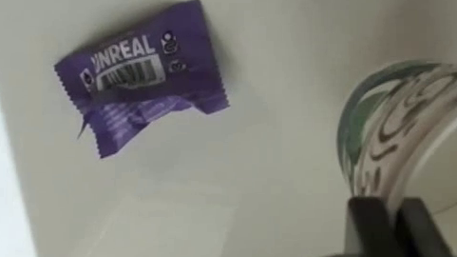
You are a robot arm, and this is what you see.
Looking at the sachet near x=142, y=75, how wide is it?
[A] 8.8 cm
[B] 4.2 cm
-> B
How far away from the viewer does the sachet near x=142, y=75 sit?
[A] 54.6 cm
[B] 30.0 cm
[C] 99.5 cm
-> B
